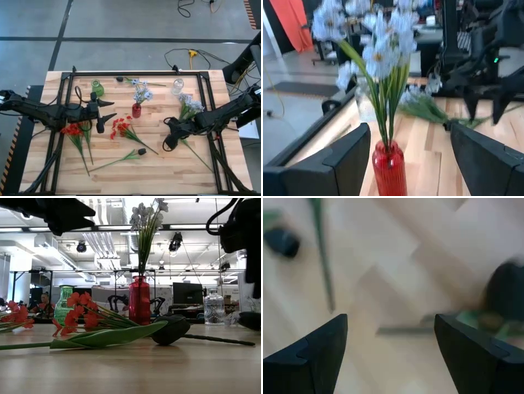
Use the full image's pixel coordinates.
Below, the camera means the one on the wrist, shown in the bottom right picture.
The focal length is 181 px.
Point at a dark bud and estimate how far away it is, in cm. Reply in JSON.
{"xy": [514, 292], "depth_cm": 11.6}
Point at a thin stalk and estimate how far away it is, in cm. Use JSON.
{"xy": [322, 260], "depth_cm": 20.7}
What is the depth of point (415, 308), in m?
0.175
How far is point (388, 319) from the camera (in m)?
0.185
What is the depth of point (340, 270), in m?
0.200
